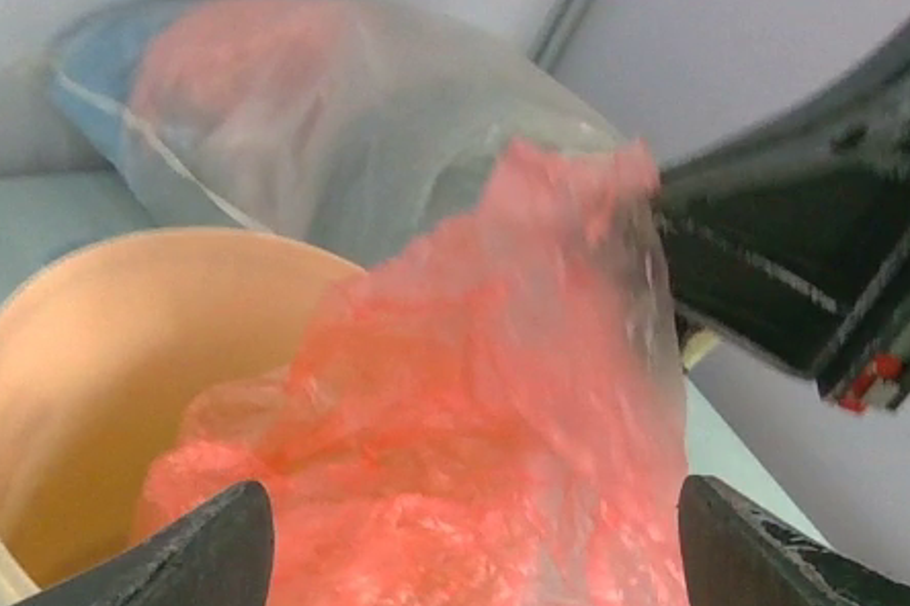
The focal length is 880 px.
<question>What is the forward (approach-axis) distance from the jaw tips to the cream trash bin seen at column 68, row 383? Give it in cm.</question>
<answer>19.2</answer>
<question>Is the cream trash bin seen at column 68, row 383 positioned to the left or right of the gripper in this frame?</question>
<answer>left</answer>
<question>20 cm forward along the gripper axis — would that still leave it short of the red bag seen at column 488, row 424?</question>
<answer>no</answer>
